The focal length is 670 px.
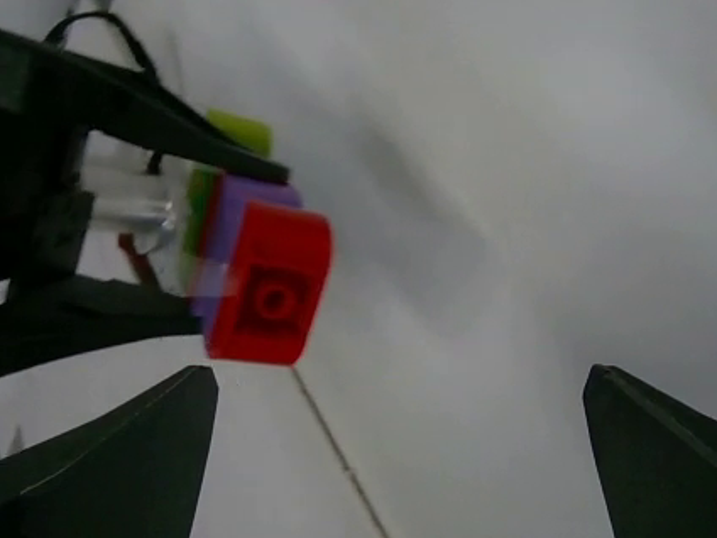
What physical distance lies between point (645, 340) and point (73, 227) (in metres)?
0.251

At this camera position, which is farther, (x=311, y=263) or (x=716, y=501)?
(x=311, y=263)

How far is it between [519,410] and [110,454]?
10.21 inches

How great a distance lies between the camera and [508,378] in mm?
333

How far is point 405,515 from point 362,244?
16.5 centimetres

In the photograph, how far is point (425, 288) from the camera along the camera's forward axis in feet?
1.241

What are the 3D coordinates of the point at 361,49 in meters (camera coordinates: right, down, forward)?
(0.002, -0.139, 0.426)

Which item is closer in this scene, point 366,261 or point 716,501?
point 716,501

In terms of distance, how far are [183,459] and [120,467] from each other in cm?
2.9

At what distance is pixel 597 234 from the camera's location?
299mm

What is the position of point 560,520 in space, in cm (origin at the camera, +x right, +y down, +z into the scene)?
(9.7, 12.0, 30.8)

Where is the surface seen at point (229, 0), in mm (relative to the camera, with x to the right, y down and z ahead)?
(-103, -215, 546)

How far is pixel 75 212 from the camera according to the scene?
0.292 metres

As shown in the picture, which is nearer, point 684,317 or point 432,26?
point 684,317

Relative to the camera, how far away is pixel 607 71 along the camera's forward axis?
298 millimetres

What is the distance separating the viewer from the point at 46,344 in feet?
0.813

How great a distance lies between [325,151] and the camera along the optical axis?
45.0cm

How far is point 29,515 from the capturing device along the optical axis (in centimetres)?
7.9

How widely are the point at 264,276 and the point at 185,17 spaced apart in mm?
442

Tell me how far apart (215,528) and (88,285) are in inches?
12.09

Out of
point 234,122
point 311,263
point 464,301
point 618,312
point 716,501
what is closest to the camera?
point 716,501

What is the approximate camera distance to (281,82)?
0.490 metres

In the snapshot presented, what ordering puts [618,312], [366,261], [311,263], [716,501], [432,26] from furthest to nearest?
[366,261]
[432,26]
[618,312]
[311,263]
[716,501]
